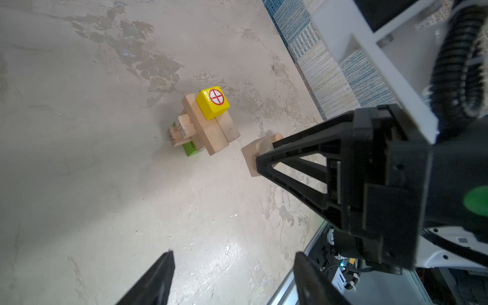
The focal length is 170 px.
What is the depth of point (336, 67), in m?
0.579
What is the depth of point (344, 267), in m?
0.404
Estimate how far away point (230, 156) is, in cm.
34.2
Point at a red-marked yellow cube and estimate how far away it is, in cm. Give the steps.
Location: (212, 102)
Edge pixels: (205, 89), (219, 114)
Size in pixels = √((219 - 205)² + (114 - 89)²) = 29 px
Physical size ≈ 3.2 cm
Distance = focal length · physical size / size in pixels = 170 · 3.2 / 29 = 18.8 cm
